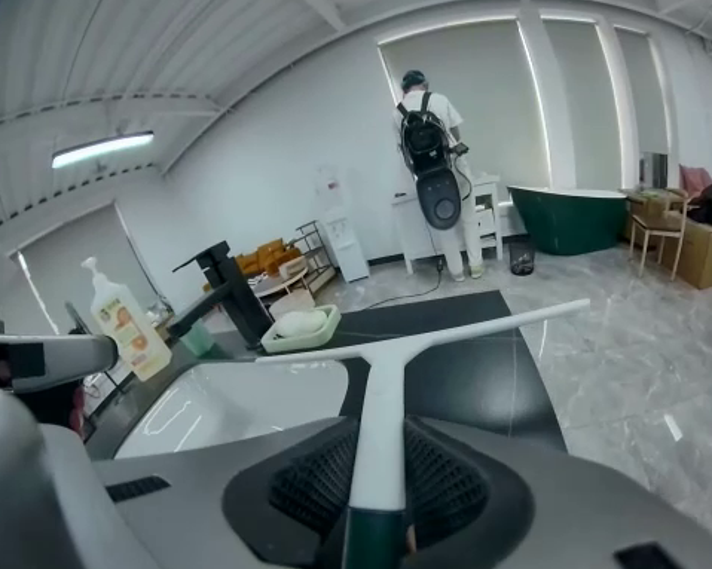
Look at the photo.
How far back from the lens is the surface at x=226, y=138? Approx. 9.8 feet
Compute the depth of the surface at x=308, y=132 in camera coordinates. Approx. 8.7 feet
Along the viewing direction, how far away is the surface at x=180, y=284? Approx. 12.7 feet
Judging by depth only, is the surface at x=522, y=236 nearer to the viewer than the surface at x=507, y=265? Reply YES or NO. NO
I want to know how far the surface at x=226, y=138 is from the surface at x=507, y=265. Approx. 13.6 feet
